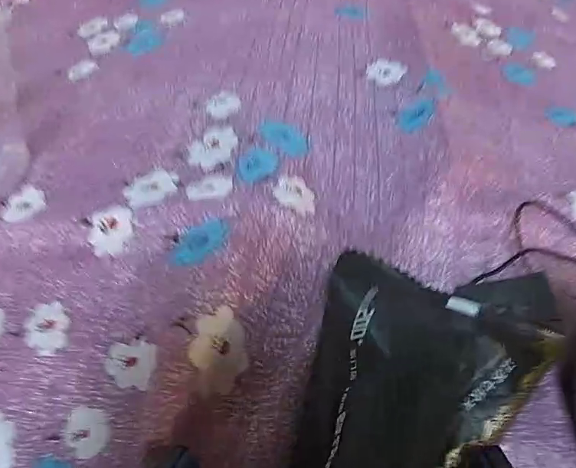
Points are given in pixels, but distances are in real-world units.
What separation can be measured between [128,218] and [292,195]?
65mm

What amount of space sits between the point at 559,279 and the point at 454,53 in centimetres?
18.0

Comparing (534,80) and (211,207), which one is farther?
(534,80)

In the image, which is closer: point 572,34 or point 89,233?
point 89,233

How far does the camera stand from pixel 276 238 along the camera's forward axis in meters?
0.169

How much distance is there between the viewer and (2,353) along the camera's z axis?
0.146 m

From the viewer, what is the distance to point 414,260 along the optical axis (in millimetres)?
165

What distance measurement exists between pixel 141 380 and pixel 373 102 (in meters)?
0.173

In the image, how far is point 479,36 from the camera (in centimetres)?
30.4

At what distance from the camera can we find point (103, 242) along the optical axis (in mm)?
174

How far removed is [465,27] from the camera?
31.1cm

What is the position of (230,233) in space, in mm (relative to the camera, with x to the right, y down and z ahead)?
(-20, -1, 168)

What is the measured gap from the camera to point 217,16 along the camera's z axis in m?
0.307

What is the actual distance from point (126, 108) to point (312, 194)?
0.119 metres

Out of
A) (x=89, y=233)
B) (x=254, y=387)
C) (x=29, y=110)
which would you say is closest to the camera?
(x=254, y=387)

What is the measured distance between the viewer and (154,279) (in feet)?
0.525

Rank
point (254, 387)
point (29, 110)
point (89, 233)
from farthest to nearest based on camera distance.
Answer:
1. point (29, 110)
2. point (89, 233)
3. point (254, 387)

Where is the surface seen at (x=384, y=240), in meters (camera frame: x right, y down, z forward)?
(0.036, 0.002, 0.173)

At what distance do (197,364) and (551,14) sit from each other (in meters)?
0.439

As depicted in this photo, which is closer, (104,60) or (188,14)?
(104,60)

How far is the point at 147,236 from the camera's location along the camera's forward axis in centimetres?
17.4

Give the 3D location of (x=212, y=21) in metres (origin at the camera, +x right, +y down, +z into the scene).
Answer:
(-0.054, -0.150, 0.303)

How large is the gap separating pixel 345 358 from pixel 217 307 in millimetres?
46
